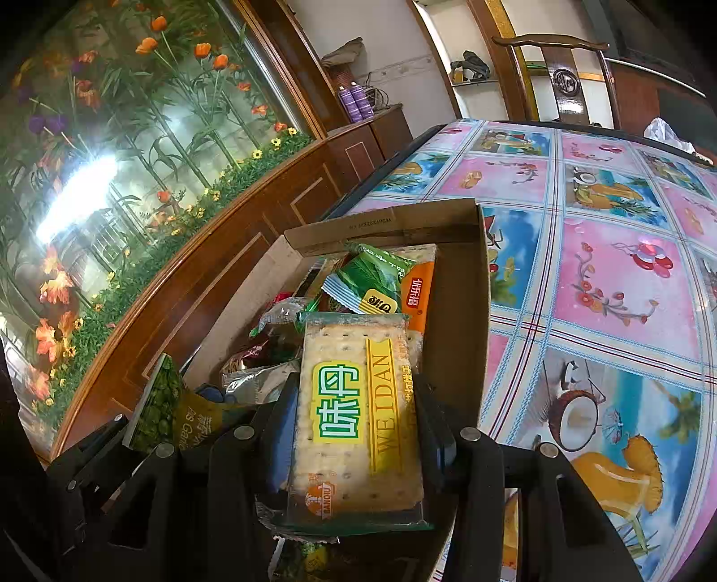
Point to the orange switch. I don't see any orange switch in this image.
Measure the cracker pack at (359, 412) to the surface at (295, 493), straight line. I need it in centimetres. Around 3.9 centimeters.
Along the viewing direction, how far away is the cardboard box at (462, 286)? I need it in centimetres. Somewhere near 17.9 centimeters.
